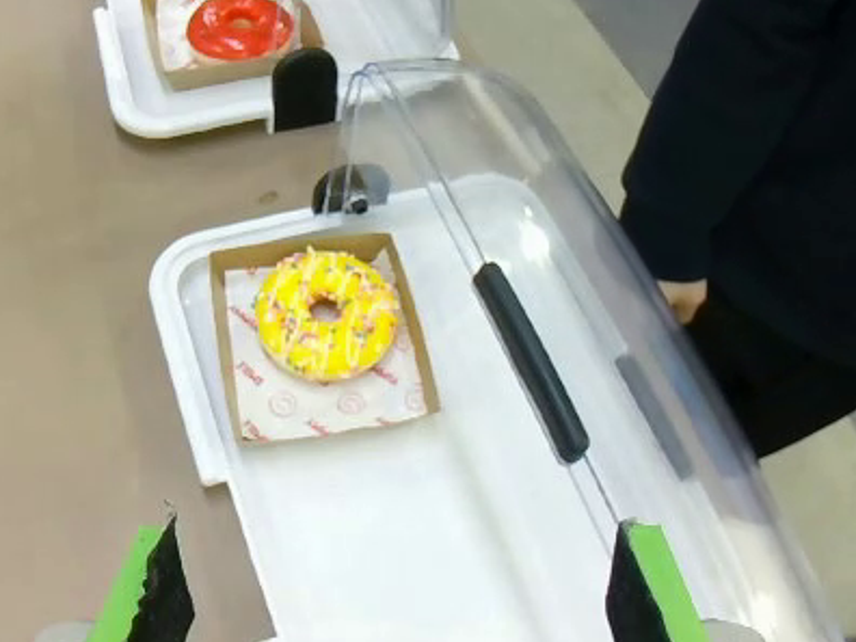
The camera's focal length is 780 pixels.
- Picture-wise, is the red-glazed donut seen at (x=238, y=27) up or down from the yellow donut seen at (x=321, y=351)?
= up
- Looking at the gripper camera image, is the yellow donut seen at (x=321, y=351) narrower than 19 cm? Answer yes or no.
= Yes
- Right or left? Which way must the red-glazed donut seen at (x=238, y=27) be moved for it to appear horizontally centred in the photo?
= right
